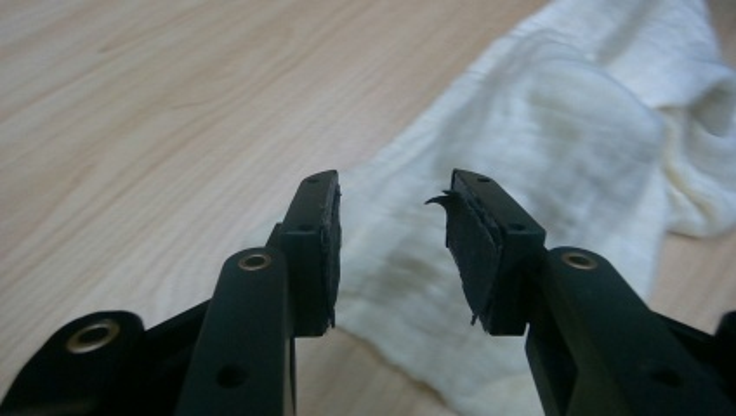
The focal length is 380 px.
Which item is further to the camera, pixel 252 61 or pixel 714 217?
pixel 252 61

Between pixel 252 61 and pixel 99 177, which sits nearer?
pixel 99 177

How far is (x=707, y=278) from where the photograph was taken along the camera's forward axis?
0.480 feet

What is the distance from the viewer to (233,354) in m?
0.05

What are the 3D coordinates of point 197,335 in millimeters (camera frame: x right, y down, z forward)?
(-31, 23, 67)

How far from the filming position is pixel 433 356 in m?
0.14

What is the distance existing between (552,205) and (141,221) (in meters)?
0.17

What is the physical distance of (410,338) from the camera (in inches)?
5.43

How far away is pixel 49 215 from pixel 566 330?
7.76 inches

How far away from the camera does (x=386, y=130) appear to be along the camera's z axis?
0.18 metres

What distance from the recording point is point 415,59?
198 mm

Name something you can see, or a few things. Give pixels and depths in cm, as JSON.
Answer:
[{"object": "cloth", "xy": [537, 174], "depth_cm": 16.7}]

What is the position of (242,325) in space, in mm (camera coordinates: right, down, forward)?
(-20, 18, 59)

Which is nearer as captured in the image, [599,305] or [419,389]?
[599,305]

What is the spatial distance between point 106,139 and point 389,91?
0.14 m

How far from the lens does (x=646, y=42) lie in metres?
0.20

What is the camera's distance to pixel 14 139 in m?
0.18

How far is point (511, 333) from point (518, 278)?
0.55 inches
